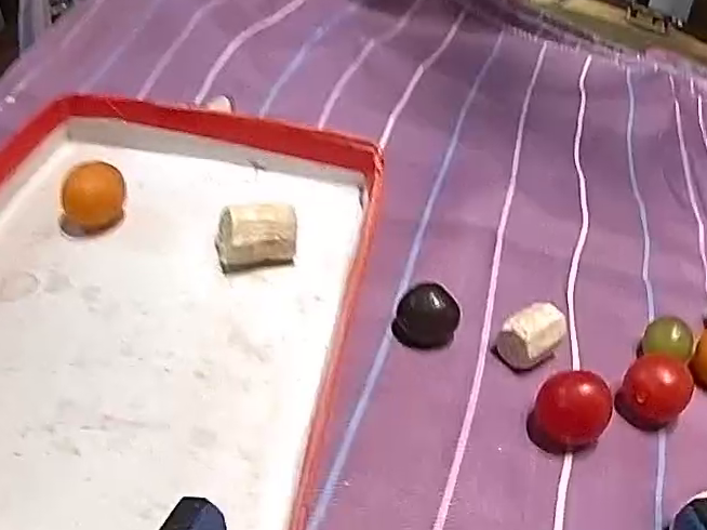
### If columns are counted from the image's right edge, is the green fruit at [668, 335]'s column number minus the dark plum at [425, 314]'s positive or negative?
negative

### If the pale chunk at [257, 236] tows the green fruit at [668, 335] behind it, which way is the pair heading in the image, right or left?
left

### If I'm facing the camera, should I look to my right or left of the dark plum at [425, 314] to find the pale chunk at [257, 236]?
right

